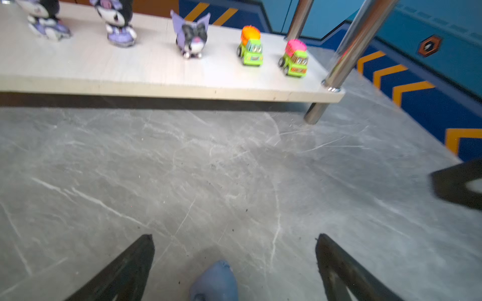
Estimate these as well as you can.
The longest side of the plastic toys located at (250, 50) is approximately 2.2 in.
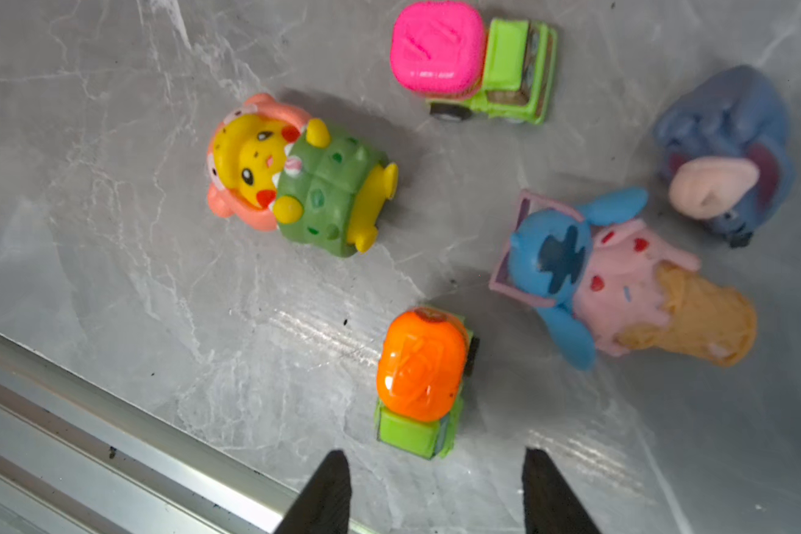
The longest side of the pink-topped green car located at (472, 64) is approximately 2.1 in.
